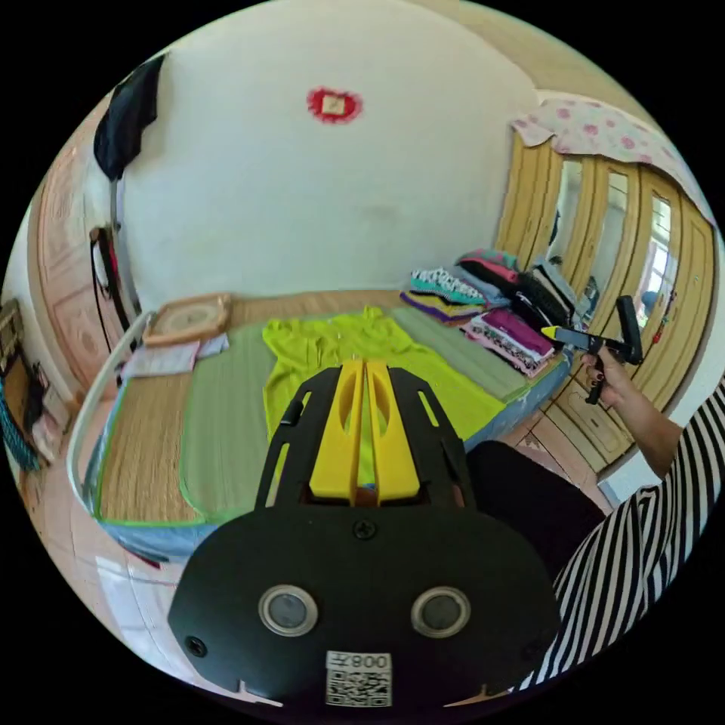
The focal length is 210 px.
Could you estimate how far the spot at <411, 180> is from the camera?
[A] 57 inches
[B] 35 inches
Answer:
B
What depth does the camera see the spot at <233, 243> at?
[A] 30 inches
[B] 20 inches
Answer:
A
If I'm looking through this camera, how far away is the spot at <507, 240>?
[A] 50 inches
[B] 23 inches
Answer:
A
Which of these is closer to the viewer: the spot at <509, 209> or the spot at <294, 188>?
[A] the spot at <294, 188>
[B] the spot at <509, 209>
Answer:
A
